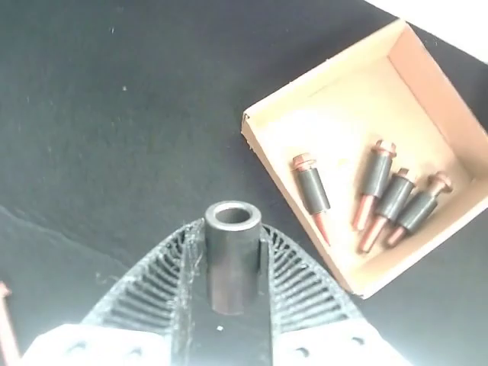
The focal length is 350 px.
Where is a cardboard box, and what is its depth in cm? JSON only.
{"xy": [335, 114], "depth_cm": 30.3}
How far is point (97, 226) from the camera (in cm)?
28.0
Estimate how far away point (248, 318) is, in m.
0.272
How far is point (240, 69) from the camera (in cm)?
31.5
